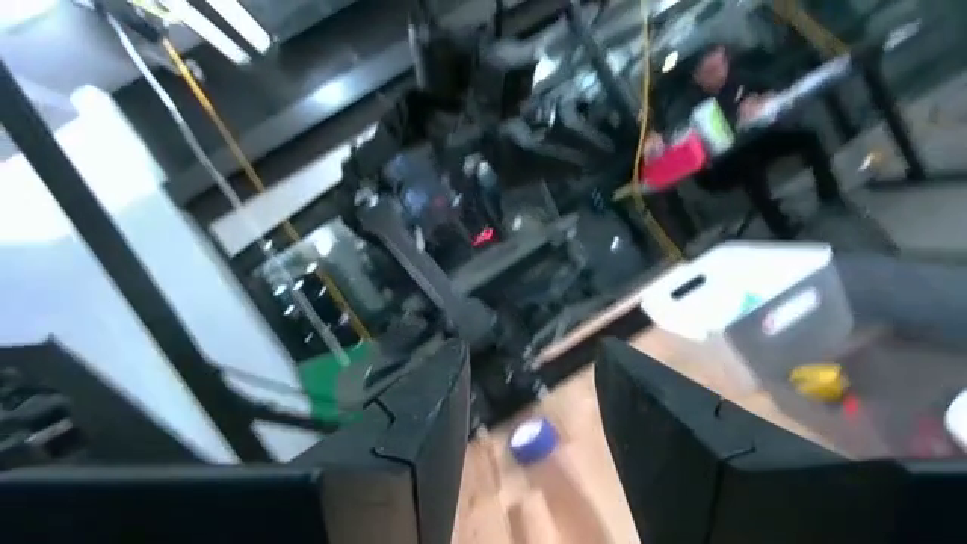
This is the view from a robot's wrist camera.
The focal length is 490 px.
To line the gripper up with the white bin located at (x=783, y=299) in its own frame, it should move 257 mm to the right and 124 mm down.
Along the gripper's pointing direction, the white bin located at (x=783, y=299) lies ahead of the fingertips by 312 mm.
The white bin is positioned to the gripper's right.
